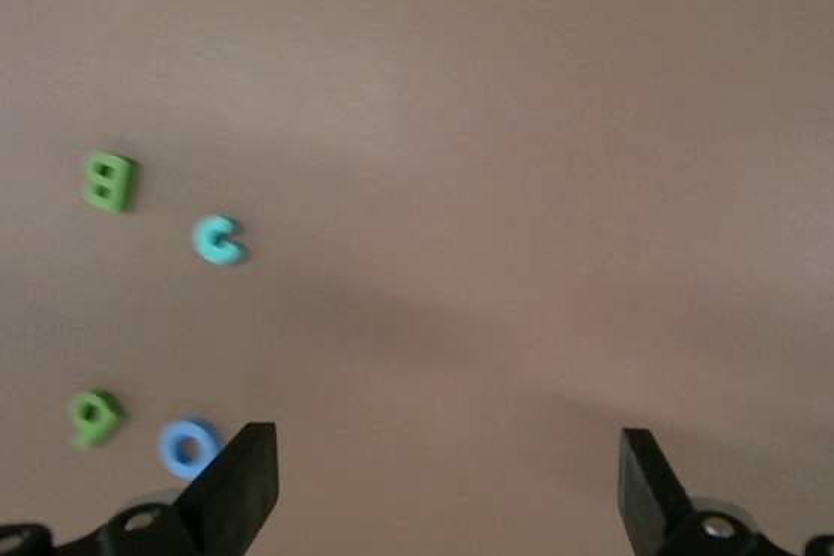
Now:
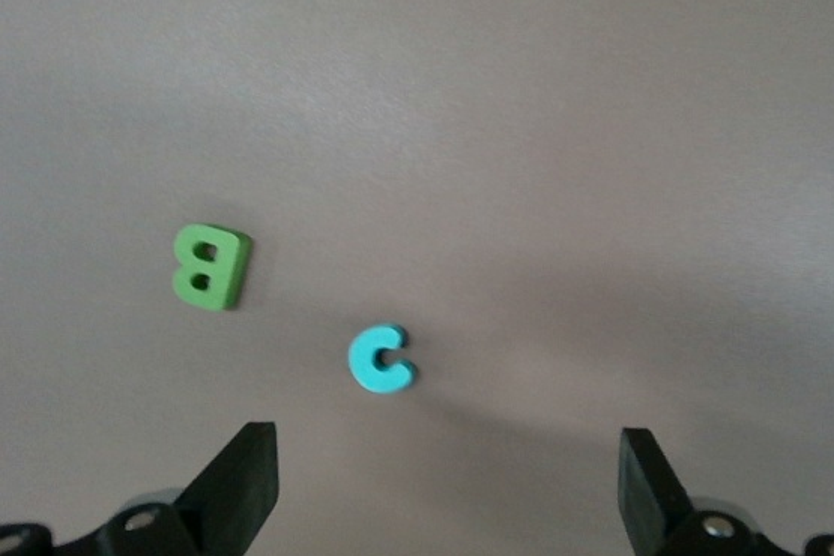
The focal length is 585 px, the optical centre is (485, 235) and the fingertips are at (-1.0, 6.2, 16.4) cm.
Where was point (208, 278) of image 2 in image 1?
[107, 189]
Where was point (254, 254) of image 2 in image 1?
[142, 175]
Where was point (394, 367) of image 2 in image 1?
[228, 246]
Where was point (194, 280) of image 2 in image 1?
[97, 190]
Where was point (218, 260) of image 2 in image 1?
[115, 178]
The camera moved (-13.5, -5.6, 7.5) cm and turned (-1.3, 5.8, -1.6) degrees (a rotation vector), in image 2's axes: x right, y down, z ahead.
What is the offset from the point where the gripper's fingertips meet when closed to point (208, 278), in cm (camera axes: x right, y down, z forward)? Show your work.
Same point in image 1: (107, 189)
Lens distortion: small
Corrected for the turn = (107, 189) rotated by (1.3, -5.8, 1.6) degrees = (18, 159)
Disparity in x = 18 - 208 = -190 px
Pixels from centre = 18 - 485 = -467 px
Depth = (focal length · move right - pixels from centre · move ahead) / disparity = (585 · (-13.5) - (-467) · 7.5) / (-190) = (-7897.5 - (-3502.5)) / (-190) = -4395 / (-190) = 23.1 cm
Right of the camera = (x - centre x) · depth / focal length = (208 - 485) · 23.1 / 585 = -10.9 cm
Down from the camera = (y - centre y) · depth / focal length = (278 - 235) · 23.1 / 585 = 1.7 cm
From the fingertips = (right, down, depth) - fingertips = (-10.9, 1.7, 23.1) - (-1.0, 6.2, 16.4) = (-9.9, -4.5, 6.7) cm
Between the fingers? no
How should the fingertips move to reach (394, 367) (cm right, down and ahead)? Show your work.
Same point in image 1: (228, 246)
Lens distortion: small
Corrected for the turn = (228, 246) rotated by (1.3, -5.8, 1.6) degrees = (154, 225)
Disparity in x = 154 - 394 = -240 px
Pixels from centre = 154 - 485 = -331 px
Depth = (focal length · move right - pixels from centre · move ahead) / disparity = (585 · (-13.5) - (-331) · 7.5) / (-240) = (-7897.5 - (-2482.5)) / (-240) = -5415 / (-240) = 22.6 cm
Right of the camera = (x - centre x) · depth / focal length = (394 - 485) · 22.6 / 585 = -3.5 cm
Down from the camera = (y - centre y) · depth / focal length = (367 - 235) · 22.6 / 585 = 5.1 cm
From the fingertips = (right, down, depth) - fingertips = (-3.5, 5.1, 22.6) - (-1.0, 6.2, 16.4) = (-2.5, -1.1, 6.2) cm
Between the fingers? no
